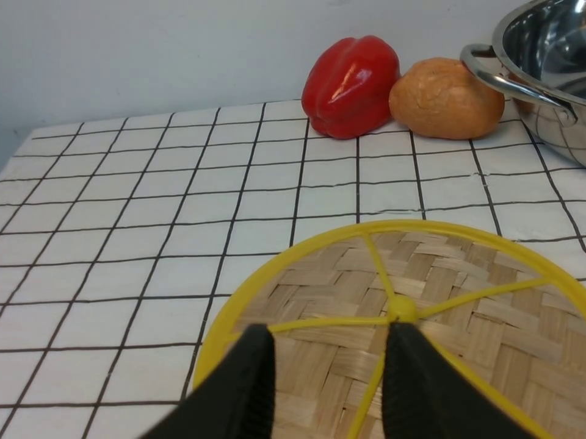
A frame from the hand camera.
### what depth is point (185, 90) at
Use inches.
21.7 in from the camera.

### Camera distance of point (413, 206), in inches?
I'd estimate 15.2 in.

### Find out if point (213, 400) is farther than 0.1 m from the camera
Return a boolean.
False

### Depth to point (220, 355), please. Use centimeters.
I'd estimate 28.2 cm.

